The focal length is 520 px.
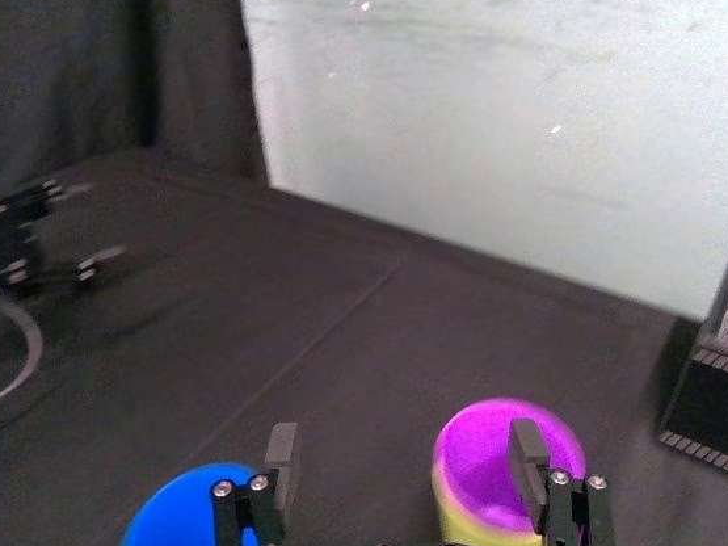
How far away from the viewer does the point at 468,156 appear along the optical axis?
79.8 cm

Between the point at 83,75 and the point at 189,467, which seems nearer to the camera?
the point at 189,467

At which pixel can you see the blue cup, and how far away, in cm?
[184, 532], 25.8 cm

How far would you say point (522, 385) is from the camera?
1.275 feet

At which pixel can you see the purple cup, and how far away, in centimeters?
(487, 453), 26.0 centimeters

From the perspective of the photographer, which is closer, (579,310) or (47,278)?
(47,278)

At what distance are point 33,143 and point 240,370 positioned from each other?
0.59 metres

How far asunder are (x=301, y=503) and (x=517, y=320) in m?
0.24

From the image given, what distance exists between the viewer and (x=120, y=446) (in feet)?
1.21

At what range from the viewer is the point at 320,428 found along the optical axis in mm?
370

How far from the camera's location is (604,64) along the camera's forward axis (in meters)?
0.61

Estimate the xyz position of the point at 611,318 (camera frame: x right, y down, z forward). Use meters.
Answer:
(0.214, 0.039, 0.440)

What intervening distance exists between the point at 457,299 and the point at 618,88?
0.36 meters

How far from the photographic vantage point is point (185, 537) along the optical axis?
260mm

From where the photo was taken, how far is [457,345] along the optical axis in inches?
16.85

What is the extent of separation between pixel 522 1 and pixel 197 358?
0.57 m

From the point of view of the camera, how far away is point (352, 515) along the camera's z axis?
0.32m

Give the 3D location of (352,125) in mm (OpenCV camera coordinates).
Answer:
(-21, -262, 915)

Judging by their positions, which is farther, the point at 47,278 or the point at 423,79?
the point at 423,79
